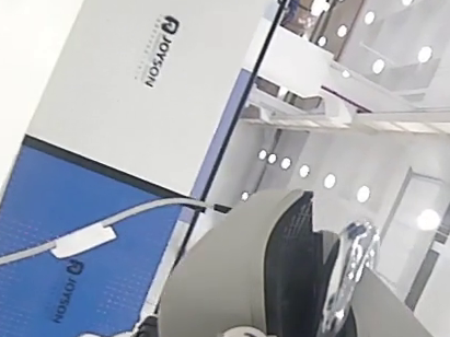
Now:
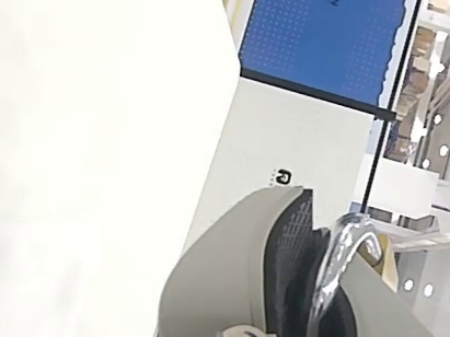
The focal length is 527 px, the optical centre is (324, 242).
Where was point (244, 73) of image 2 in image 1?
out of view
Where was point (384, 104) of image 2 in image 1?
out of view
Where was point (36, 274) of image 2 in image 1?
out of view
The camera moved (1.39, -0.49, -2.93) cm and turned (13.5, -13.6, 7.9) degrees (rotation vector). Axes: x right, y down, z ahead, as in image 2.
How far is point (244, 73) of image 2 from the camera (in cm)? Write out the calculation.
Match in image 1: out of view, so can't triangulate
Estimated depth ~ 323.9 cm
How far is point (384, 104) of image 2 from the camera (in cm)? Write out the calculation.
Match in image 1: out of view, so can't triangulate
Estimated depth ~ 324.5 cm
